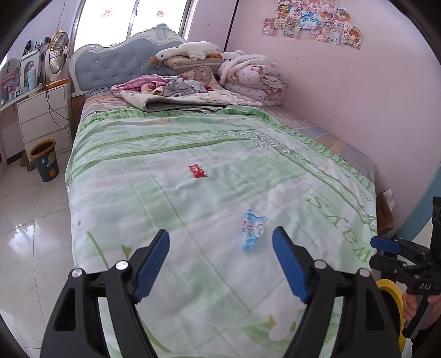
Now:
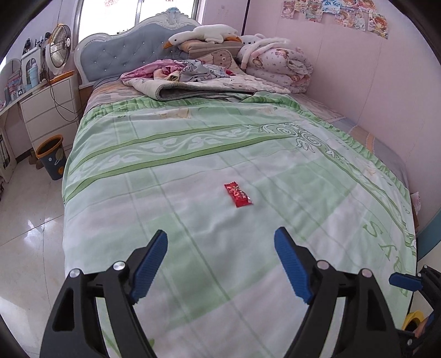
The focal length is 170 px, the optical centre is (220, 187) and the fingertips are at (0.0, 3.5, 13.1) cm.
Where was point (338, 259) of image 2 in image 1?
[273, 214]
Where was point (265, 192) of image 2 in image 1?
[218, 172]
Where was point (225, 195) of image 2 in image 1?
[189, 171]
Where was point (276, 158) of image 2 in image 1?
[233, 152]
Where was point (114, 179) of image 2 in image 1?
[114, 161]
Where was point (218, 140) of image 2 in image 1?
[189, 140]
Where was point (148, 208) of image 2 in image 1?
[137, 176]
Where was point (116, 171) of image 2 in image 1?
[115, 156]
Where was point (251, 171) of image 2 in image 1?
[210, 159]
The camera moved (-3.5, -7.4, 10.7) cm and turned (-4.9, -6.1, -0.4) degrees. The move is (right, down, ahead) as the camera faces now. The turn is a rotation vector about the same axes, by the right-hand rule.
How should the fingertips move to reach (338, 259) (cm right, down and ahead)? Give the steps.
In image 1: (273, 214)
Lens distortion: too large to triangulate
Estimated depth ≈ 17.8 cm
Right of the camera ≈ 16.2 cm
Down from the camera ≈ 9.9 cm
From the fingertips = (right, down, depth) − fingertips = (16.2, 9.9, 17.8) − (0.0, 3.5, 13.1) = (16.2, 6.4, 4.7) cm
Would the fingertips close on that exact spot? no
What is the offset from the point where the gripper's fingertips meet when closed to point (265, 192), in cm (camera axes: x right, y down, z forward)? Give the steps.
In image 1: (218, 172)
Lens distortion: small
Corrected for the turn = (218, 172) rotated by (4.9, 6.1, 0.4) degrees = (236, 157)
Parallax in y = 157 − 192 = -35 px
Pixels from centre = 157 − 187 = -30 px
Depth = (focal length × move down − pixels from centre × move ahead) ÷ parallax = (170 × (-7.4) − (-30) × 10.7) ÷ (-35) = (-1258 − (-321)) ÷ (-35) = -937 ÷ (-35) = 26.8 cm
Right of the camera = (x − centre x) × depth ÷ focal length = (265 − 220) × 26.8 ÷ 170 = 7.1 cm
Down from the camera = (y − centre y) × depth ÷ focal length = (192 − 187) × 26.8 ÷ 170 = 0.8 cm
From the fingertips = (right, down, depth) − fingertips = (7.1, 0.8, 26.8) − (0.0, 3.5, 13.1) = (7.1, -2.7, 13.7) cm
Would the fingertips close on that exact spot? no
